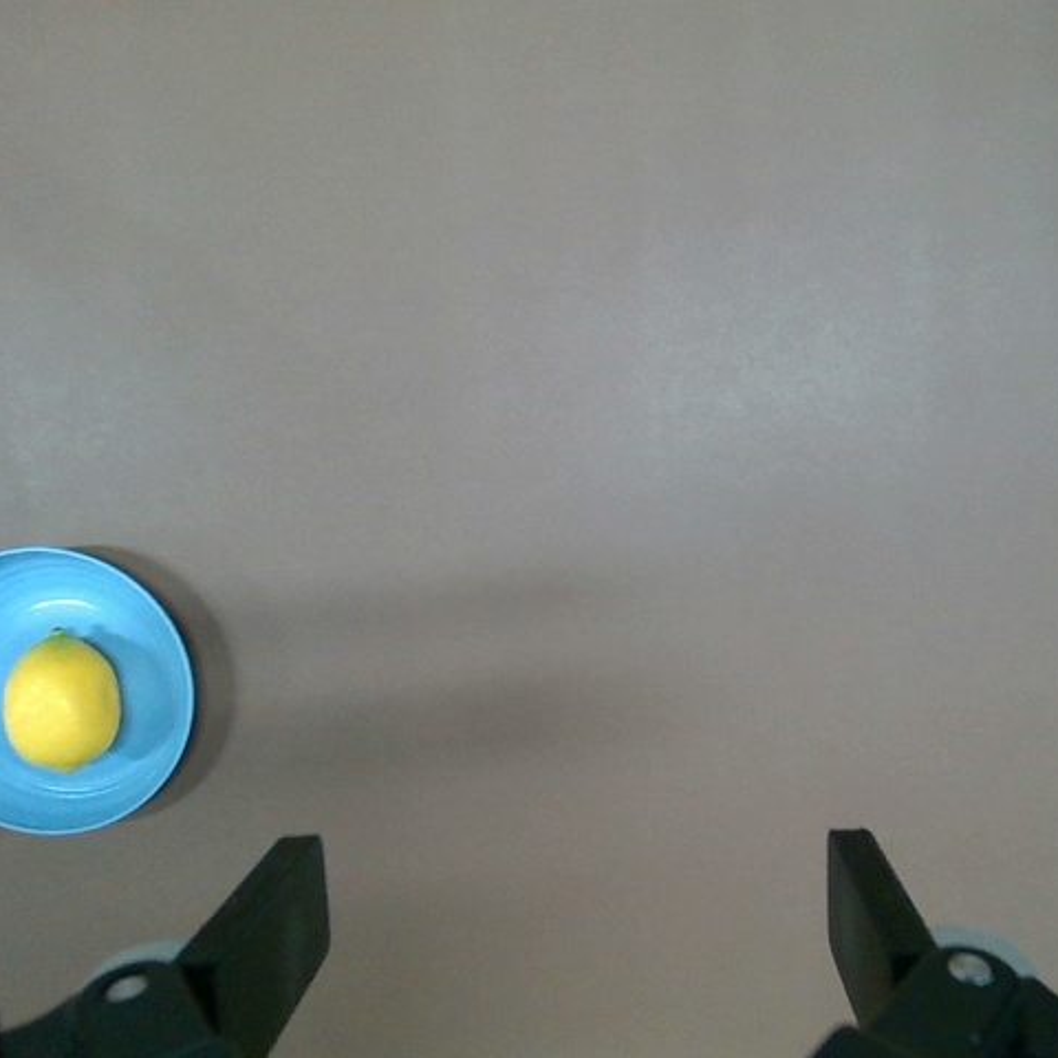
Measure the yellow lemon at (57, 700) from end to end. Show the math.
Real span ≈ 7.8 cm
Endpoints: (19, 661), (106, 749)
Span in pixels = √((106 − 19)² + (749 − 661)²) = 124 px
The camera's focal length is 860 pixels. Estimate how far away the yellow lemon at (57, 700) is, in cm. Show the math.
Distance from the camera = focal length × real span ÷ span in pixels = 860 × 7.8 ÷ 124 = 54.1 cm
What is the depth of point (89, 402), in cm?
58.1
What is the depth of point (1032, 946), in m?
0.622
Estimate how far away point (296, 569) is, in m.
0.593
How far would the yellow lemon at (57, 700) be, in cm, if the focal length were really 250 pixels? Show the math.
Distance from the camera = focal length × real span ÷ span in pixels = 250 × 7.8 ÷ 124 = 15.7 cm
